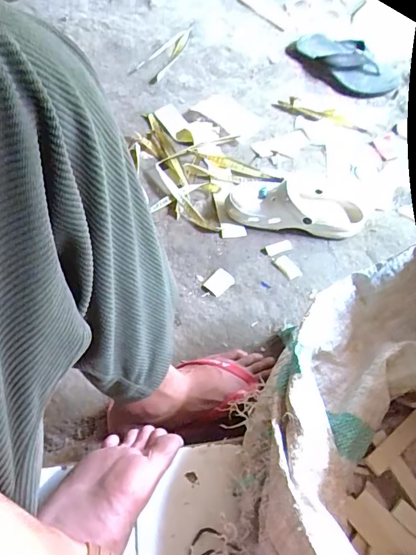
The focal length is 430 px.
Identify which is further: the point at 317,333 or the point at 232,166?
the point at 232,166

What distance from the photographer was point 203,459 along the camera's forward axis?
461 mm

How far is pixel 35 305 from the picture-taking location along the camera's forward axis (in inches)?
9.32

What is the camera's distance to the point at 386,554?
15.60 inches

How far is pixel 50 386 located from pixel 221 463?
258 mm

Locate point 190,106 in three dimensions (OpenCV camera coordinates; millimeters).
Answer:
(-39, -373, 930)

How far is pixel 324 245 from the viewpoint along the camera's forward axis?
75.0 cm

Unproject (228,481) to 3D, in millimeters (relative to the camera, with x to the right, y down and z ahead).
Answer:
(21, 213, 443)

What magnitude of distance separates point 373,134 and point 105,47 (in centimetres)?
64.9

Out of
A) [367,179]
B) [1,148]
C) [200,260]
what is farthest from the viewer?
[367,179]

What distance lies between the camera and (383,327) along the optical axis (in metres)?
0.522

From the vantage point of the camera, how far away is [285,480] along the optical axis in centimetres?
36.4

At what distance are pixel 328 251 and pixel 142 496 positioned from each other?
50.5 centimetres

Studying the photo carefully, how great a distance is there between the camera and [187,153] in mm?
867

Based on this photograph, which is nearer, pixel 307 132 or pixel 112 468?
pixel 112 468

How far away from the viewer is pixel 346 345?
494 mm

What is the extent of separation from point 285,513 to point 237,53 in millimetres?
1002

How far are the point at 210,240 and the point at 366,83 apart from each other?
0.541m

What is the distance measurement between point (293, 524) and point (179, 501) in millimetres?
145

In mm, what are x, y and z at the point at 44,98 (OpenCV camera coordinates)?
(-75, -83, 196)

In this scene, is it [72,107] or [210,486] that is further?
[210,486]

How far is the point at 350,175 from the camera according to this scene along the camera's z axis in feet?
2.779

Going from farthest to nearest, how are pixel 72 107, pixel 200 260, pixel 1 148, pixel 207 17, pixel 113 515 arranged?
pixel 207 17 → pixel 200 260 → pixel 113 515 → pixel 72 107 → pixel 1 148
